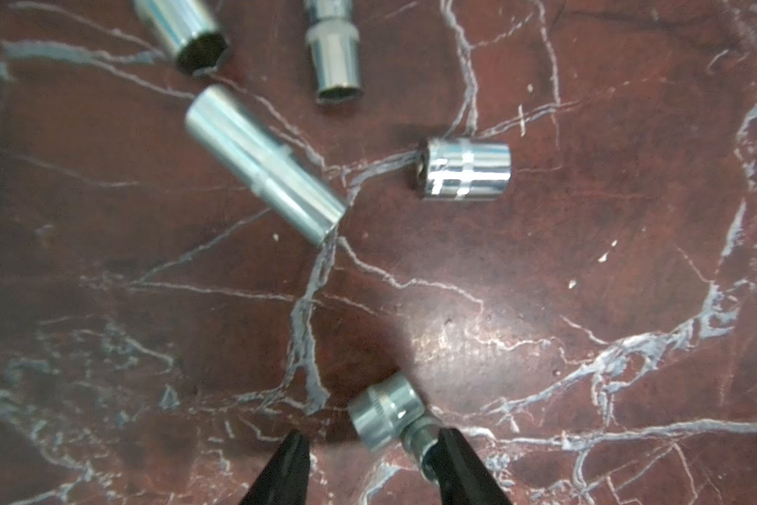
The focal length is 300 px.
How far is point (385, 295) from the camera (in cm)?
11.1
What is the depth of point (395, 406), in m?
0.104
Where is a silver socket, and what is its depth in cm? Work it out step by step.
Location: (224, 126)
Opposite edges: (246, 184), (284, 143)
Apparent size = sqrt((284 - 246)^2 + (184 - 143)^2) = 56 px
True size ≈ 1.5 cm
Depth = focal length * true size / apparent size = 300 * 1.5 / 56 = 8.0 cm
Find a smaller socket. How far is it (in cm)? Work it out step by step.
Location: (389, 405)
Opposite edges: (356, 431), (415, 391)
Apparent size = sqrt((415 - 356)^2 + (431 - 391)^2) = 71 px
True size ≈ 2.4 cm
Depth = focal length * true size / apparent size = 300 * 2.4 / 71 = 10.1 cm
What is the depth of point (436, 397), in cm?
12.0
